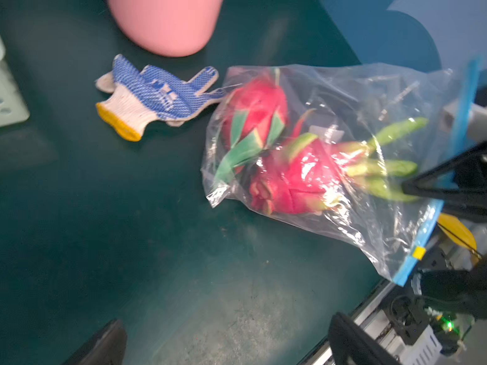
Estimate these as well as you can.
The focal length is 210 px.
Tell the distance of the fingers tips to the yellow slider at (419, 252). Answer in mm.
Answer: roughly 249 mm
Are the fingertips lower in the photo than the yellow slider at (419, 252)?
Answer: yes
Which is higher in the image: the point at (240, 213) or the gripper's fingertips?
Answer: the point at (240, 213)
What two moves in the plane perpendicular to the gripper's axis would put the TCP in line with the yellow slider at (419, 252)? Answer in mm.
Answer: right: 211 mm, down: 63 mm
